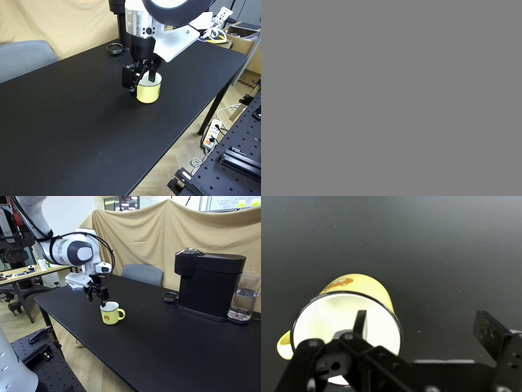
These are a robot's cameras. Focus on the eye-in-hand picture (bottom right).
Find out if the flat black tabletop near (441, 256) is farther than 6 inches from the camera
yes
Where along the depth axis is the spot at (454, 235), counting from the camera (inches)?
Maybe 9.1 inches.
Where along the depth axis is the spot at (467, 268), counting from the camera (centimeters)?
24.6 centimeters from the camera.
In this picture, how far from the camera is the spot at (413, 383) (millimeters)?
Roughly 72 millimeters.
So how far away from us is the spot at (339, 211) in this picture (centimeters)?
It's about 21.5 centimeters away.
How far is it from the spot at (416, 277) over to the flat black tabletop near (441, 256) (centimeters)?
Looks like 3.8 centimeters.
